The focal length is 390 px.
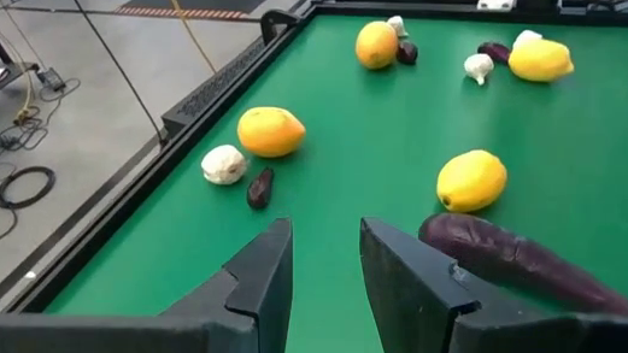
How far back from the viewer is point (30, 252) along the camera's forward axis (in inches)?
59.99

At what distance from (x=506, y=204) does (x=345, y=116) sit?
21.5 cm

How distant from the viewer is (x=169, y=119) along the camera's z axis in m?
1.042

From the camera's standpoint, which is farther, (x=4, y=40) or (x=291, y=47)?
(x=4, y=40)

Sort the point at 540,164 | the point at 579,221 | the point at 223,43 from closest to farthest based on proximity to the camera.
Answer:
the point at 579,221 → the point at 540,164 → the point at 223,43

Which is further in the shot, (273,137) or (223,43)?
(223,43)

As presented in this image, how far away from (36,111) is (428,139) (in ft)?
8.855

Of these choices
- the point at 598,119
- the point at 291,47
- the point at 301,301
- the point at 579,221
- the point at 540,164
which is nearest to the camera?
the point at 301,301

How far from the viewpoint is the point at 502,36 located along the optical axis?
593 millimetres

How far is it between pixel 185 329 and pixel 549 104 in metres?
0.528

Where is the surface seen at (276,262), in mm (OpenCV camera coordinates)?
(-7, 17, 77)

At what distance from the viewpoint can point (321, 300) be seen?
1.063 ft

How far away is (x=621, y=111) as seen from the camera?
0.445 meters

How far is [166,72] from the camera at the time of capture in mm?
2502

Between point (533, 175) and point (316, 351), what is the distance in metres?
0.270

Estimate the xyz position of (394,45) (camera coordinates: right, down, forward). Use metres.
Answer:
(0.112, -0.183, 0.550)

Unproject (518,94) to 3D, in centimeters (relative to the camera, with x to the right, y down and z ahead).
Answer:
(24.9, -10.0, 48.9)

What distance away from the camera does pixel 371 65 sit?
553mm

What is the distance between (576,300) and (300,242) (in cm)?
21.6

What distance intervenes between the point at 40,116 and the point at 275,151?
252.3cm

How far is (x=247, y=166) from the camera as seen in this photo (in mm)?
454

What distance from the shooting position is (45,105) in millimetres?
2399
